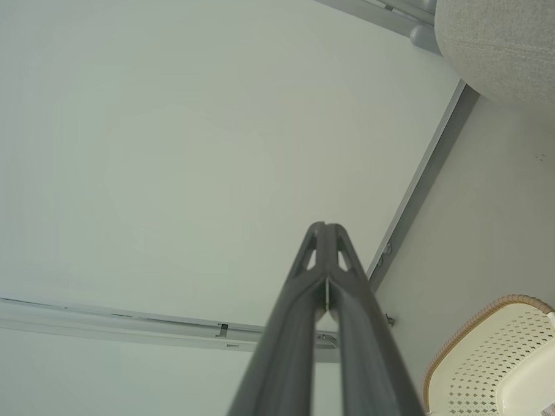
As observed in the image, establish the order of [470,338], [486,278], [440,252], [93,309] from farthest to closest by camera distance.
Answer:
[93,309] → [440,252] → [486,278] → [470,338]

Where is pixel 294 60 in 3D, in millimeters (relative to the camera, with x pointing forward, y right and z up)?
(644, 37, 319)

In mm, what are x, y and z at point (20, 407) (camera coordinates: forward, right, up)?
(695, -565, -440)

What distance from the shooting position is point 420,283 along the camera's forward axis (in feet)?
2.533

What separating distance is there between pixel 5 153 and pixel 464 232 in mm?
1079

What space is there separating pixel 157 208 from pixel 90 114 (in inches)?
10.30

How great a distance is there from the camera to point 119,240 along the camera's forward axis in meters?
0.870

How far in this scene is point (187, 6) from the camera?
602 mm

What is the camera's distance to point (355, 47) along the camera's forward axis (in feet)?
2.053

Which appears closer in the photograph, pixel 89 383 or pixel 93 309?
pixel 89 383

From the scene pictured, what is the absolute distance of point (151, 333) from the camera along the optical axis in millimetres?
923

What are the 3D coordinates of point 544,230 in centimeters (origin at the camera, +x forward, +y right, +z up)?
(45.7, 45.9, -4.0)

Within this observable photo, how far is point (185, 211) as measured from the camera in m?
0.827

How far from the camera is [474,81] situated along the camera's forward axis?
1.045ft

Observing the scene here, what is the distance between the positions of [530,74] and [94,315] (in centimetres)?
116.4

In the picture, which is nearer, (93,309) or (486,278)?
(486,278)

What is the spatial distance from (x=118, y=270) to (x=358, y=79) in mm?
839

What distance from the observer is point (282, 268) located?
2.992ft

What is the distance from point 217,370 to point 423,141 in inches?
32.61

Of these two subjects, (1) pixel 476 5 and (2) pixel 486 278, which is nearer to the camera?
(1) pixel 476 5

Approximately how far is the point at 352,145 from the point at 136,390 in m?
0.807

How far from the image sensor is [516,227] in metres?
0.512

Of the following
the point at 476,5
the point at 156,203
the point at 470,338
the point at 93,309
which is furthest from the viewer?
the point at 93,309
